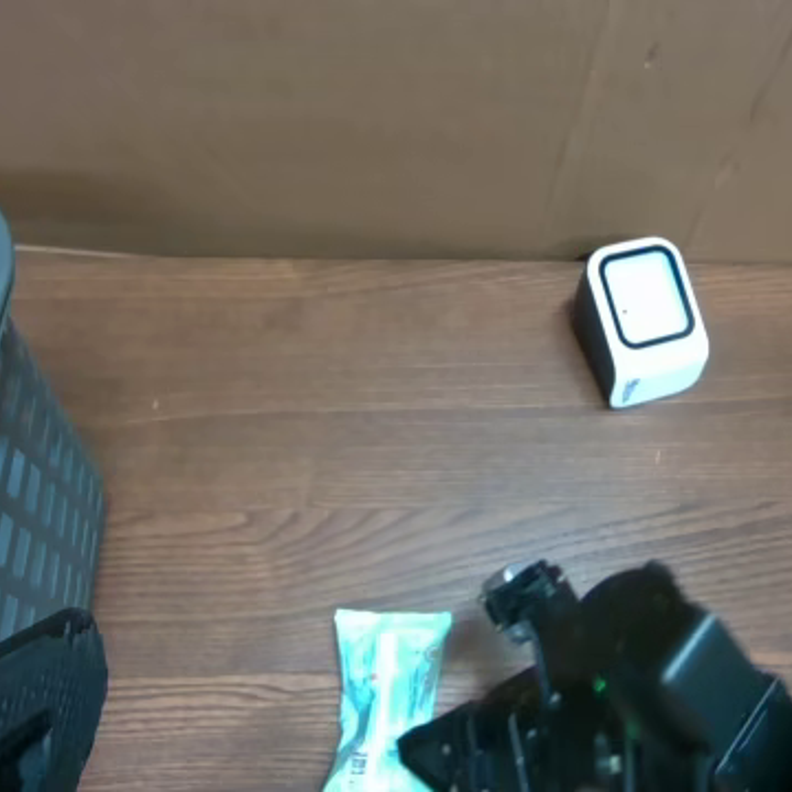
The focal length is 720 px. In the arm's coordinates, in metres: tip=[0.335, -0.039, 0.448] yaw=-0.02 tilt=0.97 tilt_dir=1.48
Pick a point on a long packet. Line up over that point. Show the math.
Long packet: pixel (388, 641)
Where the gripper would land: (396, 764)
Error right in the picture ~ -0.012 m
Error up in the picture ~ 0.079 m
Picture right, in the arm's axes = (cos(yaw), sin(yaw)) = (cos(-0.02), sin(-0.02)) = (1.000, -0.020)
Picture up, in the arm's axes = (-sin(yaw), cos(yaw)) = (0.020, 1.000)
Move = error right * picture right + error up * picture up = -0.012 * (1.000, -0.020) + 0.079 * (0.020, 1.000) = (-0.010, 0.079) m
Goal = tip + move = (0.335, -0.039) + (-0.010, 0.079) = (0.325, 0.040) m
Distance to move = sqrt((-0.010)**2 + 0.079**2) = 0.080 m
Lined up before moving (within 0.02 m)? 0.080 >= 0.02, so no
